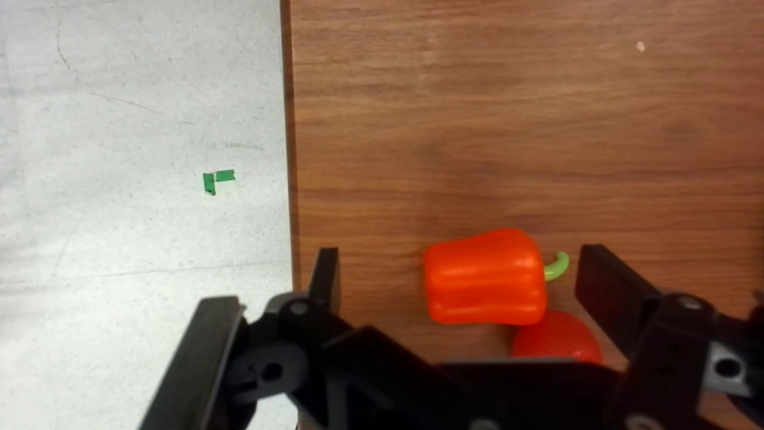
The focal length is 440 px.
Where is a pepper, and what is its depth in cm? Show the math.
Pixel: (486, 273)
Opposite edges: (424, 274), (556, 277)
Apparent size = sqrt((556 - 424)^2 + (277 - 274)^2) = 132 px
True size ≈ 6.7 cm
Distance = focal length * true size / apparent size = 440 * 6.7 / 132 = 22.3 cm
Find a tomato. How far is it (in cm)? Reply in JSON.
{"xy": [555, 338], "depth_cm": 22.1}
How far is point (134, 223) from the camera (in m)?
0.955
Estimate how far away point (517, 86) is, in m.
0.237
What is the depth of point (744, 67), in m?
0.236
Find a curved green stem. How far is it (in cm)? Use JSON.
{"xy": [555, 269], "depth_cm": 21.9}
